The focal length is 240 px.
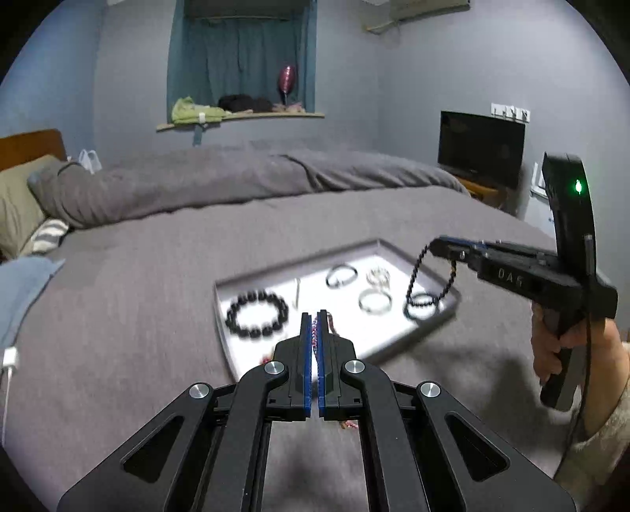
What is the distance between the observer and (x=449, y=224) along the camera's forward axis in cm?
58.0

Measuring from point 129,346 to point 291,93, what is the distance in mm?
2970

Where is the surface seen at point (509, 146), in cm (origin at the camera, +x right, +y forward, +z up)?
(121.2, 101.9, 70.7)

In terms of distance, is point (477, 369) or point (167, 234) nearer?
point (477, 369)

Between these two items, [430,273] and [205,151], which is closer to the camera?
[430,273]

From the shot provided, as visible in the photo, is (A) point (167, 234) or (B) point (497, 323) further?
(A) point (167, 234)

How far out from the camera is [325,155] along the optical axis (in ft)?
2.944

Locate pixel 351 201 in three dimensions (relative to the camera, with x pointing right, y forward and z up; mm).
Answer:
(111, 724, 180)

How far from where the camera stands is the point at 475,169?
4.408 feet

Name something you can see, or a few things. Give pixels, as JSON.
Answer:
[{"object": "bead bracelet", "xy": [417, 283]}, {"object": "thin bangle", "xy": [375, 301]}]

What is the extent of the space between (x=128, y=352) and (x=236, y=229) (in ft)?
1.261

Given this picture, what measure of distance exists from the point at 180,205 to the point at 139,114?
1785 millimetres

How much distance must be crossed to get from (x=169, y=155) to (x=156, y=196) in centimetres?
57.9

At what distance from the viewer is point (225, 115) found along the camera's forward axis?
5.955 ft

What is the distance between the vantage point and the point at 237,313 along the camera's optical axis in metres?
0.312

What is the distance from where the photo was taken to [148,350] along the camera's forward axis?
241 millimetres

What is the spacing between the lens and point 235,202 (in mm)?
722

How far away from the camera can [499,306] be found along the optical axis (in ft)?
0.967
